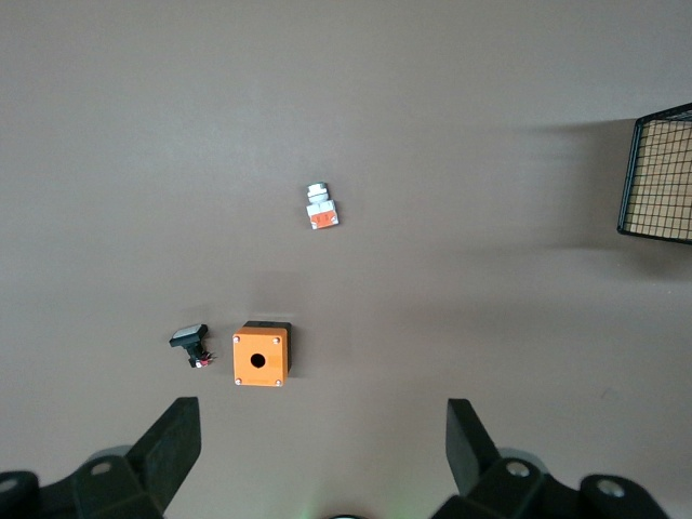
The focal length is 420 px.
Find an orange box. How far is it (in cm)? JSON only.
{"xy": [263, 341], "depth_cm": 59.1}
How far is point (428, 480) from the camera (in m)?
0.679
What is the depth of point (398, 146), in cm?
59.2
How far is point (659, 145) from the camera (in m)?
0.545
